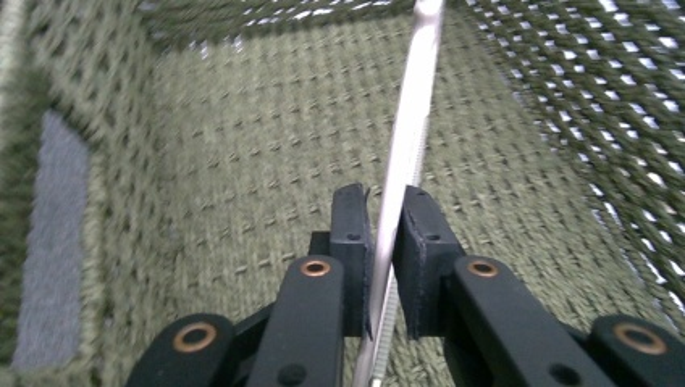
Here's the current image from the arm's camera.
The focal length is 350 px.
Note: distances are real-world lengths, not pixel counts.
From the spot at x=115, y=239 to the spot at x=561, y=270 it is 9 inches.
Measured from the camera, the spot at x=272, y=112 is 9 inches away.
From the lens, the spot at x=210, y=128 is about 9 inches away.
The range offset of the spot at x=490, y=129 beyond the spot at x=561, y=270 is 2 inches.
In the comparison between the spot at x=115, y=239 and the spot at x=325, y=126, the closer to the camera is the spot at x=115, y=239.
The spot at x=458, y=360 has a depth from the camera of 3 inches.
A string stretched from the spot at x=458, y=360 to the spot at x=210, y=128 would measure 8 inches.
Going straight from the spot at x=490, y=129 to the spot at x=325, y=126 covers 4 inches.
